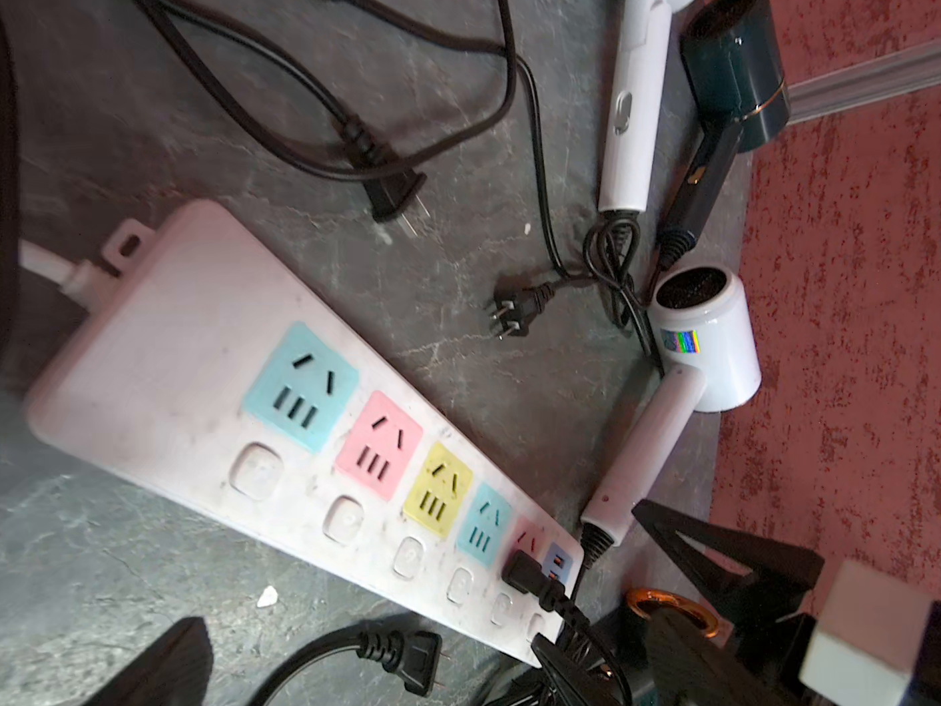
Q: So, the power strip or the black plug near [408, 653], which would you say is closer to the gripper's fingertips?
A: the power strip
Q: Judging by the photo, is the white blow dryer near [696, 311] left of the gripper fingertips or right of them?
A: right
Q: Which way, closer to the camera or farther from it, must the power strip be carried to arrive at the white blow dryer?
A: farther
